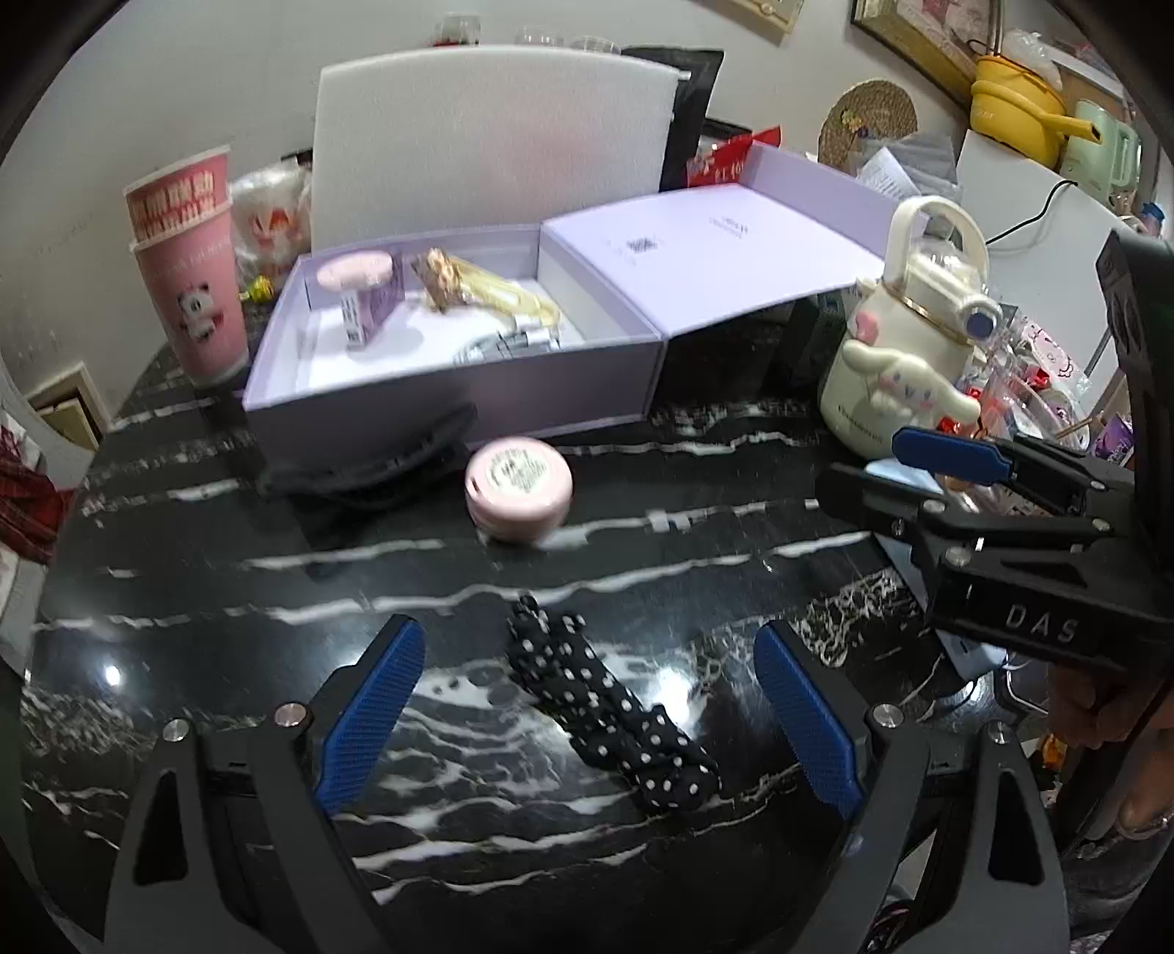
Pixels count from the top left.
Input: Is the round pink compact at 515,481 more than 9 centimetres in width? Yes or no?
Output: no
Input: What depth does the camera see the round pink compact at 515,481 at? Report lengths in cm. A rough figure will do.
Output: 20 centimetres
